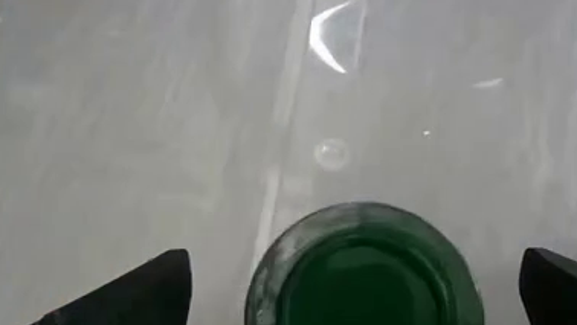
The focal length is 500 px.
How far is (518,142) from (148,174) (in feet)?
0.532

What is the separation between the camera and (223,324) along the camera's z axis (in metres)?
0.195

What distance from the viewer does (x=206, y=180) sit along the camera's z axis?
0.216m

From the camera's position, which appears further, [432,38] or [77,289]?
[432,38]

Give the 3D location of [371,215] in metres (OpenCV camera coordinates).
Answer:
(0.016, 0.011, 0.098)

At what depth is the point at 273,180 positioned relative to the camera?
21.5cm

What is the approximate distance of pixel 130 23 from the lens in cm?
24.6

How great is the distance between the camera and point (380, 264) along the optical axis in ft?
0.305

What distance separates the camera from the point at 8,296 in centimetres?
20.2

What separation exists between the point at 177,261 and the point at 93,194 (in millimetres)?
132

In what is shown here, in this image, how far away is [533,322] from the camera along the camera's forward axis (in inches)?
3.95

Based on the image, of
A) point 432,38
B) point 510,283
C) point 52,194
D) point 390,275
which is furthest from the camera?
point 432,38

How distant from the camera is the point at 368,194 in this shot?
211 mm

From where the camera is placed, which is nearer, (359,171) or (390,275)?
(390,275)

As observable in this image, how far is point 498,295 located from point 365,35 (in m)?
0.131

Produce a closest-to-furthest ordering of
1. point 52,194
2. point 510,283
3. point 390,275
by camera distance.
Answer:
point 390,275, point 510,283, point 52,194

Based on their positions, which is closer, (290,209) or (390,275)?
(390,275)

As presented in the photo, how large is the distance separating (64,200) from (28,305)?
0.146 ft

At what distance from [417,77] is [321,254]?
15.7 cm

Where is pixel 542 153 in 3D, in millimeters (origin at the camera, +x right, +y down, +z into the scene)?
(112, -4, 214)

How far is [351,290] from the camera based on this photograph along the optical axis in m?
0.092

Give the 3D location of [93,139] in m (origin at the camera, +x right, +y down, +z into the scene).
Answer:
(-0.085, -0.010, 0.225)

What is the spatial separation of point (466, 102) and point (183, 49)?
0.132 meters
